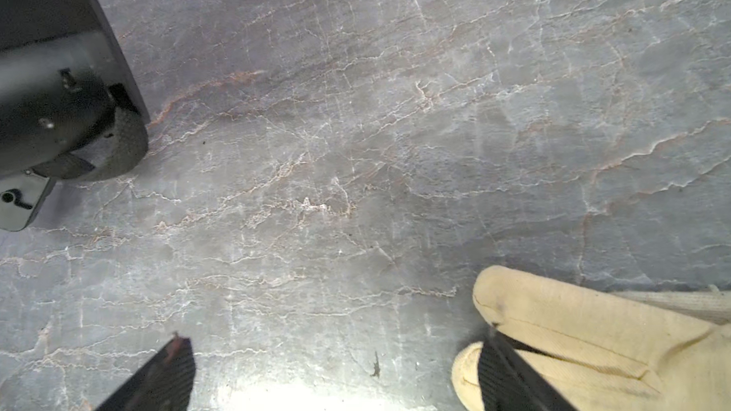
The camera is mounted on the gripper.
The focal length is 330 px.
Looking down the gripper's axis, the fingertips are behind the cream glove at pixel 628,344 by 0.049 m.
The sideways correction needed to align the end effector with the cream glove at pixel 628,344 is 0.144 m right.
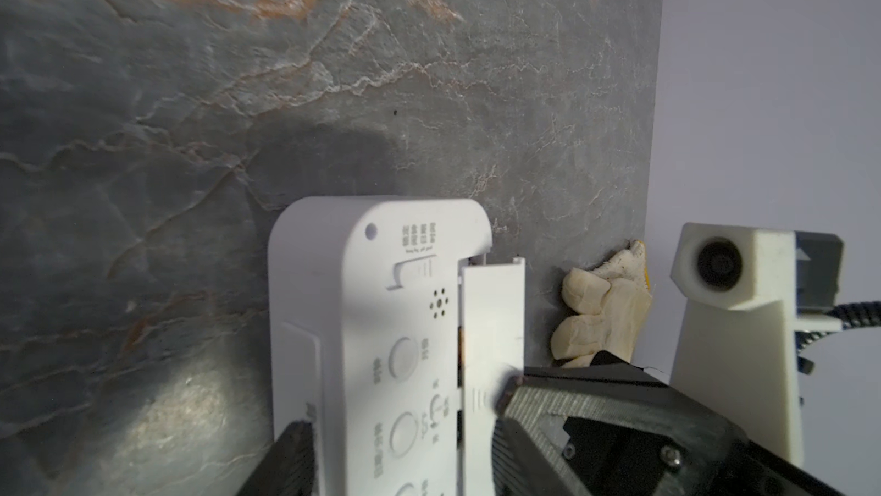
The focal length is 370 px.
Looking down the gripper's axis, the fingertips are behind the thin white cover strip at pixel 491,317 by 0.043 m.
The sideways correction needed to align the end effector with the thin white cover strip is 0.034 m right.
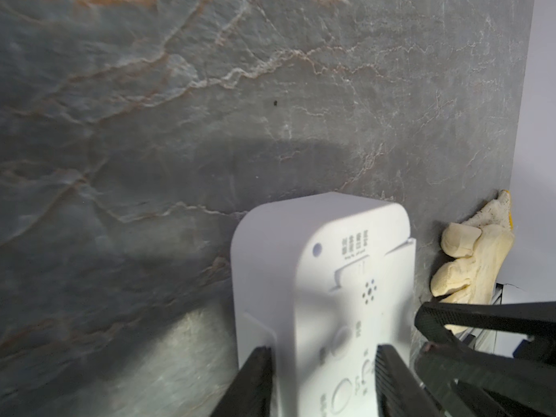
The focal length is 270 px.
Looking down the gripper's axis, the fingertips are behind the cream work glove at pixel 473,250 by 0.208 m.
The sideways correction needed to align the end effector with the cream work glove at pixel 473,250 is 0.187 m right.
